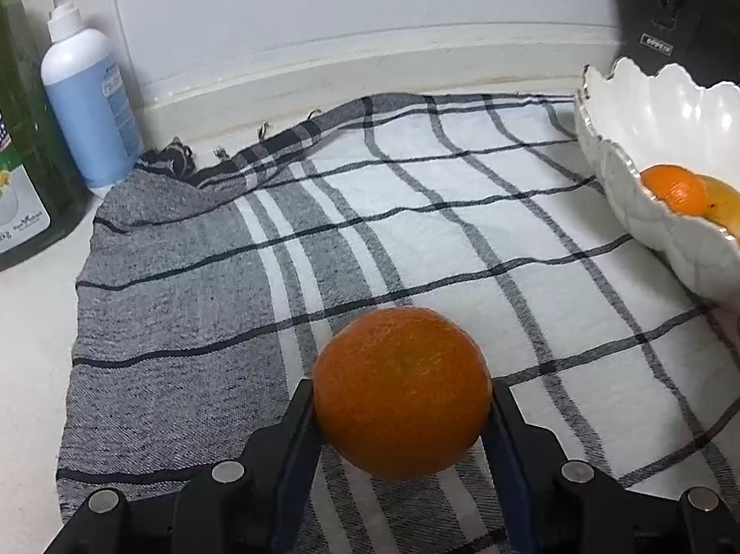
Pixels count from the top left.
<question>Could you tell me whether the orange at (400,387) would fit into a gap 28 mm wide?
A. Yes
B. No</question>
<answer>B.</answer>
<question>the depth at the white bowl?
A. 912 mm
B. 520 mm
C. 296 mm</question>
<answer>C.</answer>
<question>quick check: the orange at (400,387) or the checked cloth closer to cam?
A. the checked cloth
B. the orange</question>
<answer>B.</answer>
